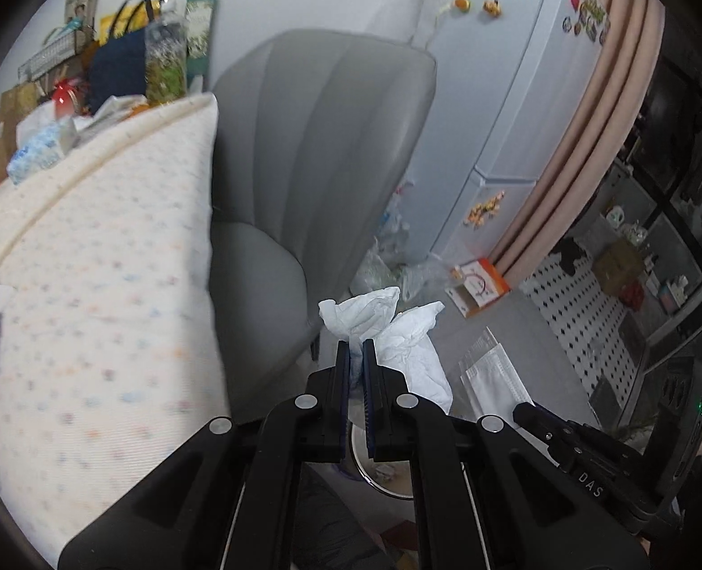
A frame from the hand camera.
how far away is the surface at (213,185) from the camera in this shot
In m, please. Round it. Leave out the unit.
0.55

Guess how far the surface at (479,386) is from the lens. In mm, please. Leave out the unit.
213

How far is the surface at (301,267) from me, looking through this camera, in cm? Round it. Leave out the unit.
58

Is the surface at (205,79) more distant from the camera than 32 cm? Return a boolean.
True

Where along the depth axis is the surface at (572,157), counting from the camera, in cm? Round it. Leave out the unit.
73

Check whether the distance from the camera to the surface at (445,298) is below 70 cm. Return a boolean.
False

